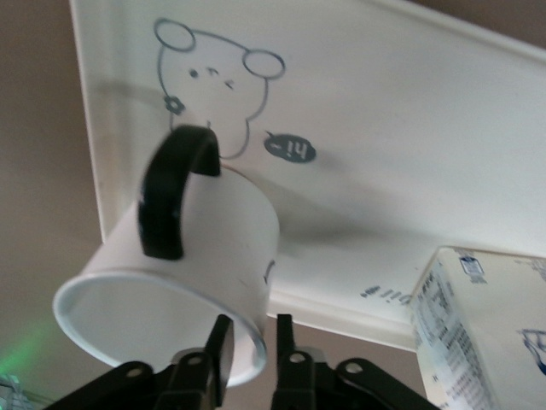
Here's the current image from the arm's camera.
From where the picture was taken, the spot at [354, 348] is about 29.4cm away.
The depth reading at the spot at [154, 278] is 12.0cm.
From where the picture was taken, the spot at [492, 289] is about 17.7cm away.
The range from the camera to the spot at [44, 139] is 19.1cm.
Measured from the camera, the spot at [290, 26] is 13.7cm away.
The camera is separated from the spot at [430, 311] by 20.5cm.
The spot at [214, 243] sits 14.0cm from the camera.
